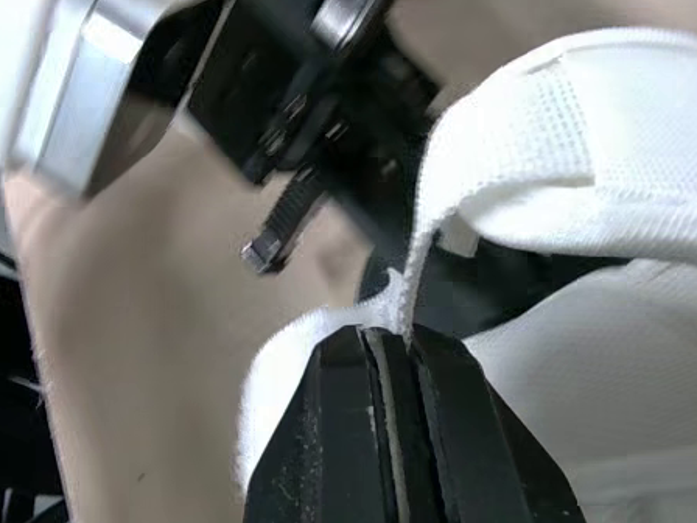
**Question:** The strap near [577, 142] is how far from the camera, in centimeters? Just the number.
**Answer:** 7.5

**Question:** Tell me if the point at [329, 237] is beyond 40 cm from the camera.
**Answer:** No.

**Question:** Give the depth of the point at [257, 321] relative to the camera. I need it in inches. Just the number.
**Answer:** 8.8

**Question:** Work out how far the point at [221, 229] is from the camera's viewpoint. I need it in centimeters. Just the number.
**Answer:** 25.0

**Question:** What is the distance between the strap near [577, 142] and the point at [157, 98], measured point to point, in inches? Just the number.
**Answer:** 3.3

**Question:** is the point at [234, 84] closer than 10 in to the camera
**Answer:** Yes.

